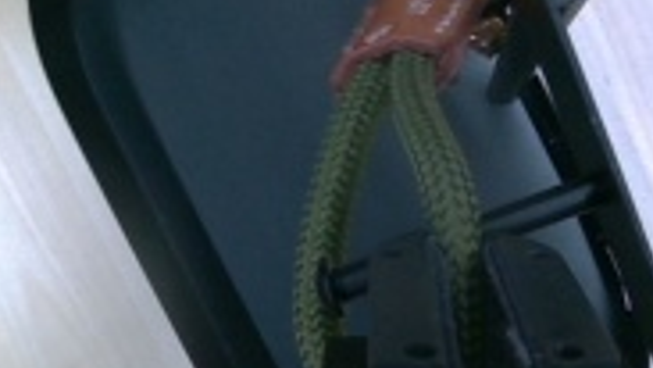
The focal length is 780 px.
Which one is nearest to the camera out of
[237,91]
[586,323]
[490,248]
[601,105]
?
[586,323]

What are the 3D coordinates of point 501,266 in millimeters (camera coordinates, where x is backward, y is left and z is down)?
(-94, -22, 10)

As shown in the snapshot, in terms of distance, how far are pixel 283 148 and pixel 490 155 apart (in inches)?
3.08

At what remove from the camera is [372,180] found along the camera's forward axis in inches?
11.58

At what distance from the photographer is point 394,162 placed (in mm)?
292

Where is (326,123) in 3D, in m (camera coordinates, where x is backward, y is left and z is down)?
(-0.297, -0.001, -0.022)

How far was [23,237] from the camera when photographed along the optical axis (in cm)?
32.1

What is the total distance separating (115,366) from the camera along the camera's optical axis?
317 millimetres

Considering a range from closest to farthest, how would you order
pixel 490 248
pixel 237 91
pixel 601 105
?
1. pixel 490 248
2. pixel 601 105
3. pixel 237 91

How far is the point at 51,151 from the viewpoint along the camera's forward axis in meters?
0.318

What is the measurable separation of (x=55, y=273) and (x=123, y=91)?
7.8 centimetres

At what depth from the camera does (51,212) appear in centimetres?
31.9

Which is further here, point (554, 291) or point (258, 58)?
point (258, 58)

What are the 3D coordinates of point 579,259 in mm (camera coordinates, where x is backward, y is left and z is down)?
(-279, -94, 28)

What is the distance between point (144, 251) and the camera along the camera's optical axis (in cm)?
30.8

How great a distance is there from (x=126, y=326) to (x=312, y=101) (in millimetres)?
117

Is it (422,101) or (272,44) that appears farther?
(272,44)

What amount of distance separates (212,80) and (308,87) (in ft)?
0.123

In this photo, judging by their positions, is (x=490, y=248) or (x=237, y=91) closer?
(x=490, y=248)

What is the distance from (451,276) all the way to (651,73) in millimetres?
212

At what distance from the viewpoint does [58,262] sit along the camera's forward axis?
319 millimetres

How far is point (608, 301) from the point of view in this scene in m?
0.276

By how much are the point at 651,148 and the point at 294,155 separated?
133mm
